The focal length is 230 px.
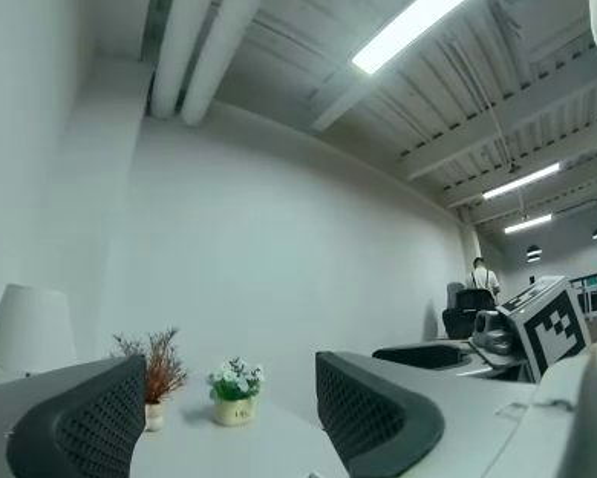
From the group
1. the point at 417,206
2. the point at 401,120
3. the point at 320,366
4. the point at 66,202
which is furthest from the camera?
the point at 417,206

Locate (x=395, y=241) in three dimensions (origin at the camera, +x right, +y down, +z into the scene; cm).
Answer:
(109.4, 2.7, 265.6)

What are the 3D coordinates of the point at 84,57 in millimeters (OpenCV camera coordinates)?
(-1057, -1013, 679)

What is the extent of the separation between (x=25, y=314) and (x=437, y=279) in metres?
3.927

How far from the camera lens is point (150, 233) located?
3.656 ft

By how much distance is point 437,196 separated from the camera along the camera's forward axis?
3764 millimetres

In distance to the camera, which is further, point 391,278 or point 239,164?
point 391,278

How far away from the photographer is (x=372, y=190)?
8.395 ft

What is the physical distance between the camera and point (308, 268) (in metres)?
1.781

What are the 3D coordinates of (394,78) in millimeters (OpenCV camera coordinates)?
(927, -1382, 1852)

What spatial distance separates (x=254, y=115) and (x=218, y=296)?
1.373 m

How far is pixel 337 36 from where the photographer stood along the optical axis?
1.427 meters

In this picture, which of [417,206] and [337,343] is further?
[417,206]

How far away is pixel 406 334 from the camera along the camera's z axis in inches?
99.75

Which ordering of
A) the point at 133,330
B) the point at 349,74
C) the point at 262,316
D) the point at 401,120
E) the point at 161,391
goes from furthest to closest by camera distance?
the point at 401,120 > the point at 349,74 > the point at 262,316 > the point at 133,330 > the point at 161,391

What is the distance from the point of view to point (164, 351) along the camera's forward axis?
502 millimetres

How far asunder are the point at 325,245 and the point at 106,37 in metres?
2.141

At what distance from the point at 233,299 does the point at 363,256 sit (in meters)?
1.337

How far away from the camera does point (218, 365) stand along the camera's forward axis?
4.018ft

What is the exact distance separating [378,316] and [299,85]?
2.220m

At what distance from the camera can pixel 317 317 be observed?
5.766 ft

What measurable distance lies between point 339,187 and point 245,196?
1.005 meters

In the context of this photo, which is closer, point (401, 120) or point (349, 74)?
point (349, 74)
